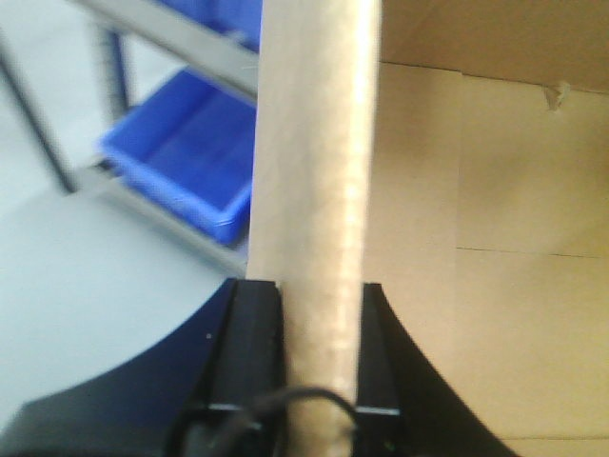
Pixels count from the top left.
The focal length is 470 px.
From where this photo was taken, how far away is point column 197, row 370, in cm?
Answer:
7.4
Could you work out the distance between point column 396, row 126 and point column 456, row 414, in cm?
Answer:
26.9
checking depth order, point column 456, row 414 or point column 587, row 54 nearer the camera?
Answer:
point column 456, row 414
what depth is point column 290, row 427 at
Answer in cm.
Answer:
8.0
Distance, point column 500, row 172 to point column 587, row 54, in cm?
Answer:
9.2
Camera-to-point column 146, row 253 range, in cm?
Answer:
132.9
